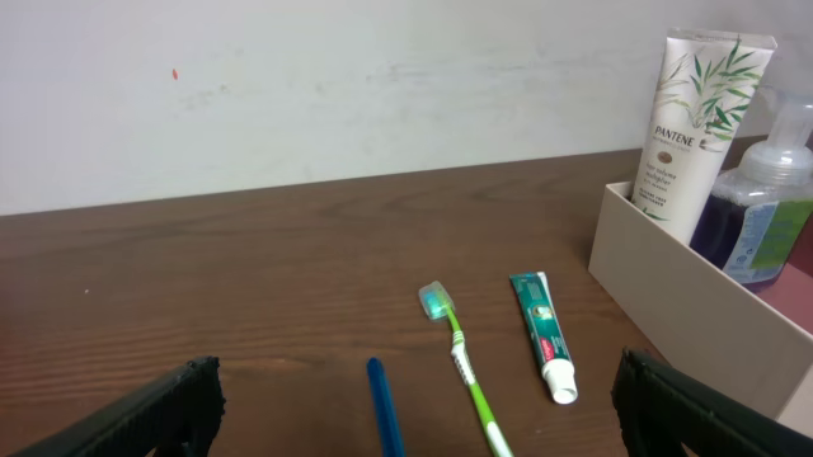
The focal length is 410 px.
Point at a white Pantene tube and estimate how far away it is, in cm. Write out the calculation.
Location: (715, 61)
Opposite edges: (645, 213), (725, 32)
Span in the image = √((725 - 645)² + (213 - 32)²) = 198 px
Actual span ≈ 13.0 cm
Depth = focal length × actual span / span in the image = 410 × 13.0 / 198 = 26.9 cm
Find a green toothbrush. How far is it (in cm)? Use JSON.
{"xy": [436, 300], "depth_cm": 36.3}
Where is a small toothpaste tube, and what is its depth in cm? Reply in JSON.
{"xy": [531, 290], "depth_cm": 35.6}
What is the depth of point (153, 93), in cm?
53.6
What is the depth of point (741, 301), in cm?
23.1
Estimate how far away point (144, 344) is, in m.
0.349
